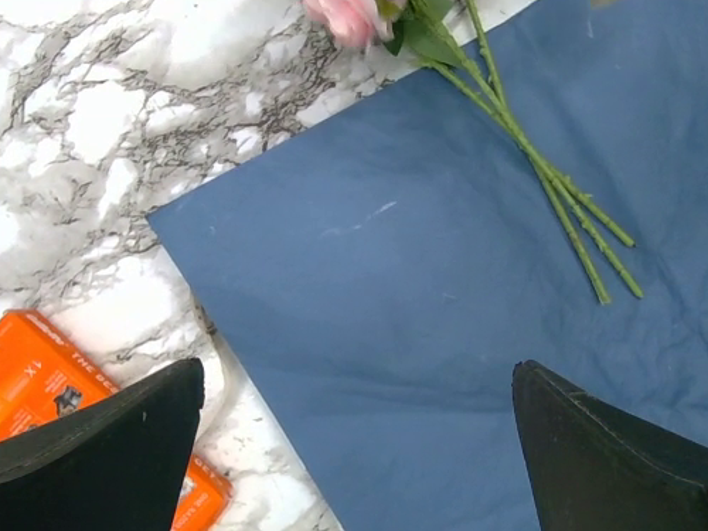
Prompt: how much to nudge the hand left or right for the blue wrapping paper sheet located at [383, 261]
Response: 0.9 cm right.

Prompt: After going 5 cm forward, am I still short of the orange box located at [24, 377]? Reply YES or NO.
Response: YES.

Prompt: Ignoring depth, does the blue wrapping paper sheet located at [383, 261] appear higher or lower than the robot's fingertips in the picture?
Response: Higher.

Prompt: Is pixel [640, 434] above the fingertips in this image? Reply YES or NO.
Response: NO.

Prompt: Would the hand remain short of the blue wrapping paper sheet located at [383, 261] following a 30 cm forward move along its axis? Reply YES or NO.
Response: NO.

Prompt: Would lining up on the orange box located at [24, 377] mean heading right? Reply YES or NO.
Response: NO.

